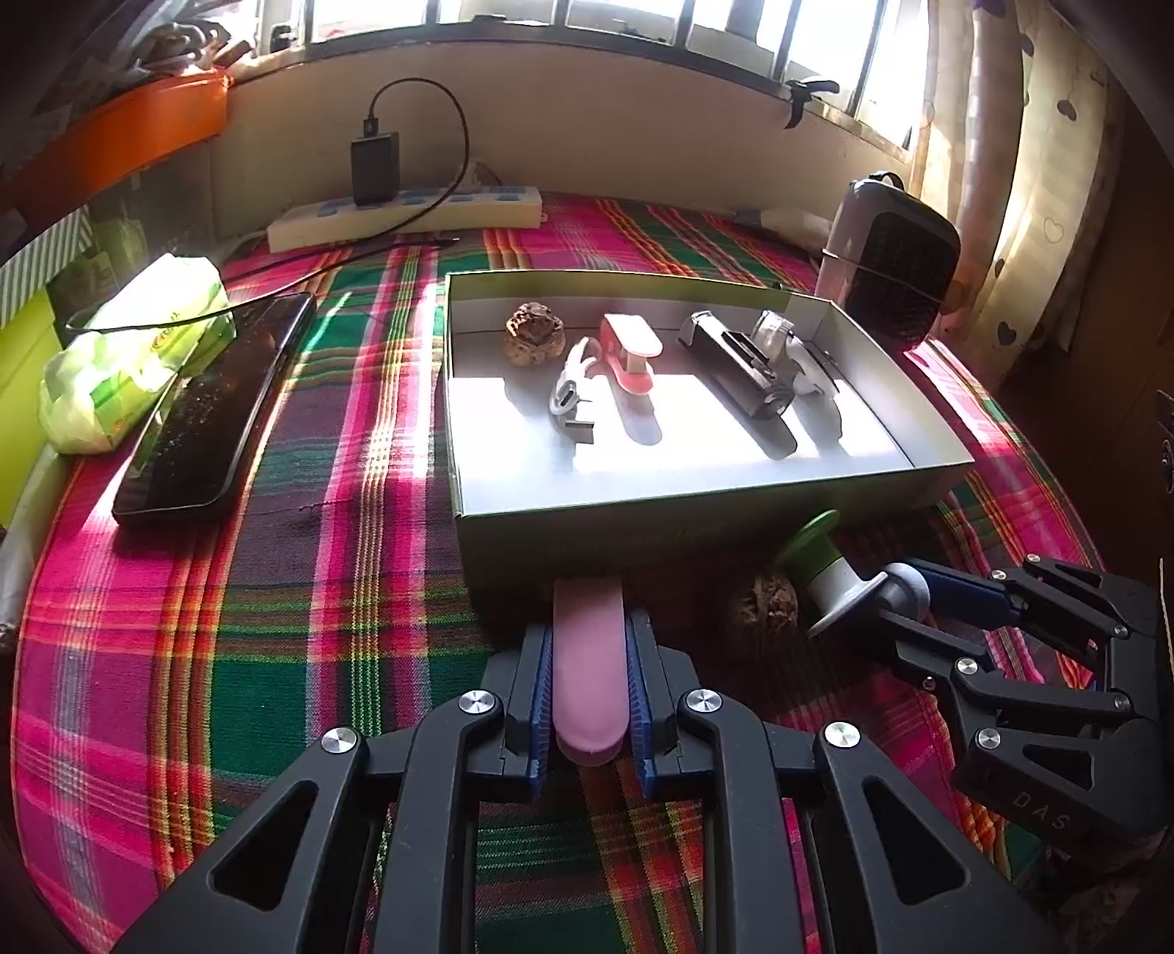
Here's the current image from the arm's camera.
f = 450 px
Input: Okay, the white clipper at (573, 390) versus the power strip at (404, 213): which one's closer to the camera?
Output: The white clipper.
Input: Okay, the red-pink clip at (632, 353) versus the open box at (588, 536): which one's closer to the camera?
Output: The open box.
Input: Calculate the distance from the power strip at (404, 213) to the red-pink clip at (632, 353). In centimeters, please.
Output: 28.1 cm.
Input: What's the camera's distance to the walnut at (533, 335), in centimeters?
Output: 18.5 cm.
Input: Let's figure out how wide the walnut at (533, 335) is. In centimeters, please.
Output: 2.6 cm.
